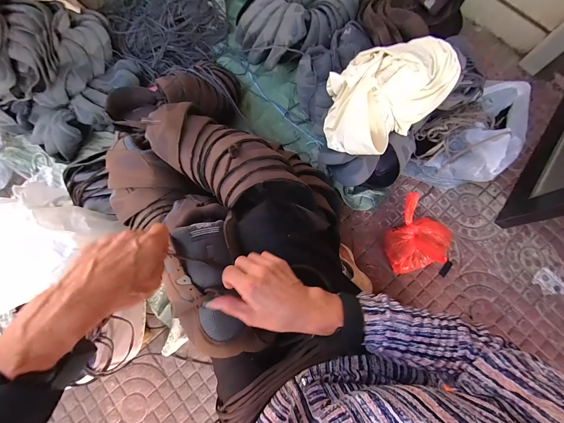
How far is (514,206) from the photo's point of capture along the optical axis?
2.942 ft

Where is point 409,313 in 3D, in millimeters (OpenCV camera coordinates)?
(150, 120, 281)

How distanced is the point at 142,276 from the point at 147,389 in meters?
0.759

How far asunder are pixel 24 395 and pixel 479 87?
103.1cm

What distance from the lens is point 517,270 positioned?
816 millimetres

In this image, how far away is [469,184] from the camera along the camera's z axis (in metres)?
0.886

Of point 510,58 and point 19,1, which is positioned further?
point 510,58

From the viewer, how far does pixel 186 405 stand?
72.7 cm

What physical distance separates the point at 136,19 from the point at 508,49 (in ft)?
5.085

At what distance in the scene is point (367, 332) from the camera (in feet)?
0.875

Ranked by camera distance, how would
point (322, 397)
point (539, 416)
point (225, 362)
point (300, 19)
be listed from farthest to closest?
point (300, 19) > point (225, 362) > point (322, 397) > point (539, 416)

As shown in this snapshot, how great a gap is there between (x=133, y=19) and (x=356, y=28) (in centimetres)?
94.5

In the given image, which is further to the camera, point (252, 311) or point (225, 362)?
point (225, 362)

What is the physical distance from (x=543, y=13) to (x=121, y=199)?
1.455 meters

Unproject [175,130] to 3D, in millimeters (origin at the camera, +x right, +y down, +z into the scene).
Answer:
(-200, -153, 450)

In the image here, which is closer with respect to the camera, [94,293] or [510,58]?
[94,293]

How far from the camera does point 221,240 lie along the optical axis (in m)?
0.356

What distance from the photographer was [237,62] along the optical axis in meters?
1.019

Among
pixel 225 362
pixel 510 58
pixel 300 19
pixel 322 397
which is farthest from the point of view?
pixel 510 58

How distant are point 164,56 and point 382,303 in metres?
1.163

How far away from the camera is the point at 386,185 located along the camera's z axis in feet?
2.781

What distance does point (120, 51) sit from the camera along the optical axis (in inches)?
37.88

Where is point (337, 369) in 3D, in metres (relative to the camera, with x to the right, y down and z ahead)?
(0.077, 0.219, 0.333)
